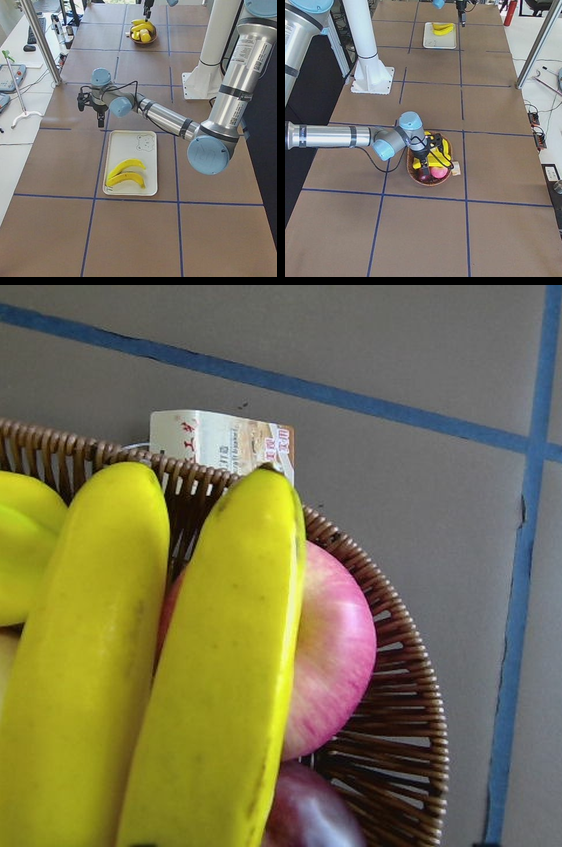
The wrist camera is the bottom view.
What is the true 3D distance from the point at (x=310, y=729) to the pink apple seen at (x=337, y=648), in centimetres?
approximately 2.7cm
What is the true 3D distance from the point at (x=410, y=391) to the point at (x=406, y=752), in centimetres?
approximately 18.4cm
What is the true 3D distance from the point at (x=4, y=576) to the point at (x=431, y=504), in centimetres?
approximately 20.3cm
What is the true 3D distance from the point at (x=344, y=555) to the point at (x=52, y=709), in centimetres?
approximately 12.8cm
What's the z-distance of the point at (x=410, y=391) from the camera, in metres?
approximately 0.292m
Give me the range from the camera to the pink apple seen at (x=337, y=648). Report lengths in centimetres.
approximately 17.4cm
